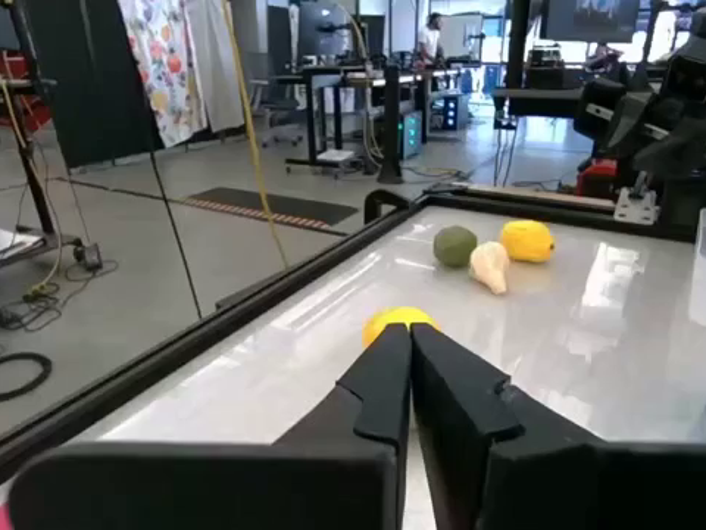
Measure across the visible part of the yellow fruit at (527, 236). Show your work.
True size ≈ 4.8 cm
Edges: (527, 221), (527, 261)
Size in pixels = 261 − 221 = 40 px
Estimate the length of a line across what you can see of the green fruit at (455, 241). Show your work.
True size ≈ 4.7 cm
Edges: (445, 263), (462, 227)
Size in pixels = √((462 − 445)² + (263 − 227)²) = 40 px
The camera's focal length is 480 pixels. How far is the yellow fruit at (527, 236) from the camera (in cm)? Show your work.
Distance from the camera = focal length × true size ÷ size in pixels = 480 × 4.8 ÷ 40 = 57.6 cm
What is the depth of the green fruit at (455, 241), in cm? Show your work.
Distance from the camera = focal length × true size ÷ size in pixels = 480 × 4.7 ÷ 40 = 56.4 cm
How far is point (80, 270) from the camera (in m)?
2.69
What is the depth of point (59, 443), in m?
0.31
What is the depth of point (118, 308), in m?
2.27
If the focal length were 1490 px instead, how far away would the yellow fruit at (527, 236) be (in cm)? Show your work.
Distance from the camera = focal length × true size ÷ size in pixels = 1490 × 4.8 ÷ 40 = 178.8 cm
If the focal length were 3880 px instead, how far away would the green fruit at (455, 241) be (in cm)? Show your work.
Distance from the camera = focal length × true size ÷ size in pixels = 3880 × 4.7 ÷ 40 = 455.9 cm
